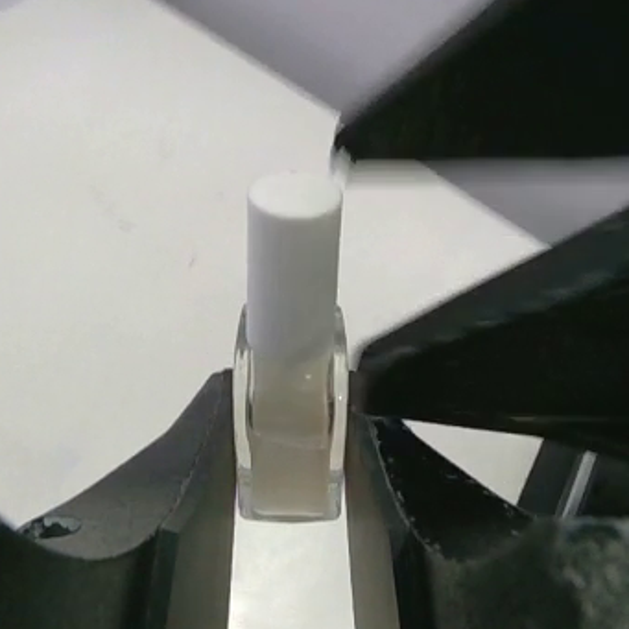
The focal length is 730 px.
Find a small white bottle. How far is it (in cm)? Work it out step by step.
Pixel: (294, 404)
Opposite edges: (291, 176), (291, 521)
Size in pixels = 521 − 176 = 345 px
Actual size ≈ 6.4 cm
Distance = focal length × actual size / size in pixels = 730 × 6.4 / 345 = 13.5 cm
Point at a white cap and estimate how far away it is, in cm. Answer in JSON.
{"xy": [294, 261], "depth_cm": 11.8}
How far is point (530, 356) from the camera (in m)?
0.10
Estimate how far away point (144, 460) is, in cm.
9.8
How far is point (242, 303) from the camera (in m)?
0.64
